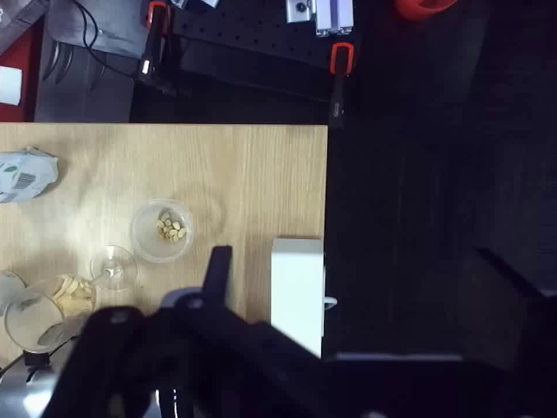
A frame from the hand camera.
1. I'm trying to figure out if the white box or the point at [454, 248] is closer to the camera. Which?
white box
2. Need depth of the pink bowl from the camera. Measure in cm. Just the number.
Not visible
